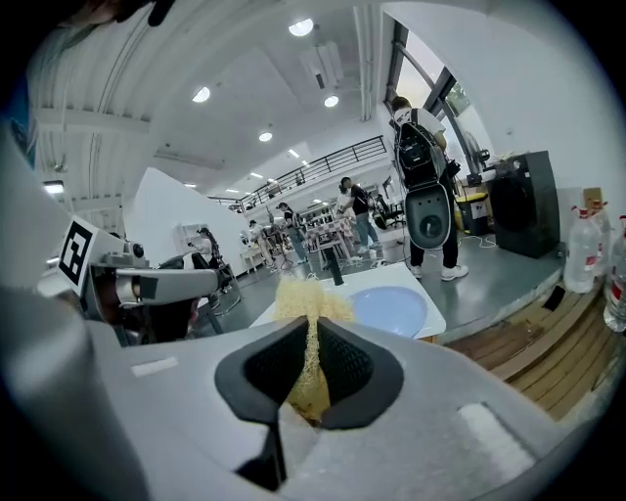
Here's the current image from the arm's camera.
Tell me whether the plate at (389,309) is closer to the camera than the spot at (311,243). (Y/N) Y
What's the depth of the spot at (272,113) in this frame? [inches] ~162.4 inches
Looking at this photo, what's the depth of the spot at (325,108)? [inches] ~168.1 inches
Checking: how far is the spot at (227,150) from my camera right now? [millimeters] ~5028 millimeters
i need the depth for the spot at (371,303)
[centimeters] ~39.4 centimeters
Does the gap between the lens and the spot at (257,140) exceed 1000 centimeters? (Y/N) N
